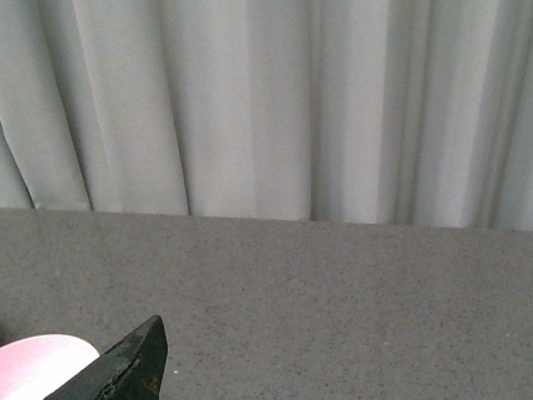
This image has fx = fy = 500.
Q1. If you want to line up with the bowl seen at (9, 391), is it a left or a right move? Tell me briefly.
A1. Easy: left.

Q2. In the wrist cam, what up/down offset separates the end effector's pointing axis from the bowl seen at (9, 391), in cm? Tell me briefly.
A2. 27.4 centimetres down in the wrist view.

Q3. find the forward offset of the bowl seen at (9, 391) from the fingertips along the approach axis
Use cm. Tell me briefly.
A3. That'd be 21.5 centimetres.

